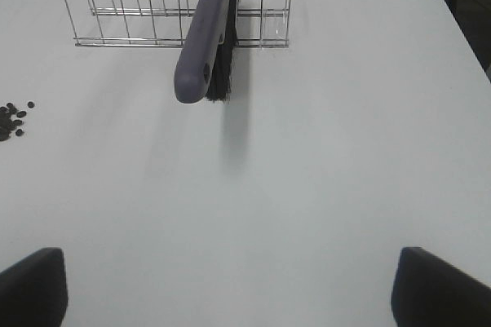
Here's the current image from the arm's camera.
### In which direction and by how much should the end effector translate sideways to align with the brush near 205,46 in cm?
Left 1.6 cm.

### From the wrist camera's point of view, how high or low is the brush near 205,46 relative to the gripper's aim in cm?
Up 4.6 cm.

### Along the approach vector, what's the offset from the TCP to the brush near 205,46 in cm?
Approximately 27.9 cm.

